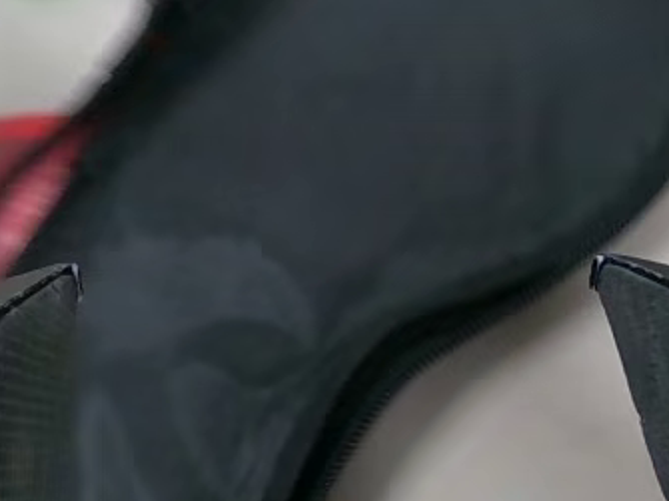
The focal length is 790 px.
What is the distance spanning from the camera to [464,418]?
17.8 cm

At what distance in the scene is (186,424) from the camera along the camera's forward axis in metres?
0.195

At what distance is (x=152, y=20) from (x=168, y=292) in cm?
10.5

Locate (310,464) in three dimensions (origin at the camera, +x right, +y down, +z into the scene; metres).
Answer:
(-0.006, 0.048, 0.179)

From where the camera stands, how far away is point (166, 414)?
0.197 metres

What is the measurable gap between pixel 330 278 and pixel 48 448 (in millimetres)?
122

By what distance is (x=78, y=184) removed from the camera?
9.61 inches

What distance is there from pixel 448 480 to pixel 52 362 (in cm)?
10.4

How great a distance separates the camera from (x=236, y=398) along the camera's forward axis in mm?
195

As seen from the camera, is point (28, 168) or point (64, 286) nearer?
point (64, 286)

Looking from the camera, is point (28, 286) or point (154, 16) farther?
point (154, 16)

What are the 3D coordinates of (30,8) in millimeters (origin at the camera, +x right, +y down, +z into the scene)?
(-123, -98, 304)

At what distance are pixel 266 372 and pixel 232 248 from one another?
0.132ft

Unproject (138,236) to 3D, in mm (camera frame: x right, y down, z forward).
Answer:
(-58, -4, 229)

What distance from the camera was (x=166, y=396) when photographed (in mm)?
200

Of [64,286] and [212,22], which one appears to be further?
[212,22]

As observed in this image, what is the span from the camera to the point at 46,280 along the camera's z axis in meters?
0.091

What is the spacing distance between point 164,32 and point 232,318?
0.377 feet

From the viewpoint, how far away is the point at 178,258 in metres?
0.222

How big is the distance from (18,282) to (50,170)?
0.171 metres

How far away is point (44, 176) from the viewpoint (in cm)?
25.0

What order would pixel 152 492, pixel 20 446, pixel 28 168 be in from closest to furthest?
pixel 20 446
pixel 152 492
pixel 28 168

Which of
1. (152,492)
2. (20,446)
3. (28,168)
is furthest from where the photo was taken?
(28,168)
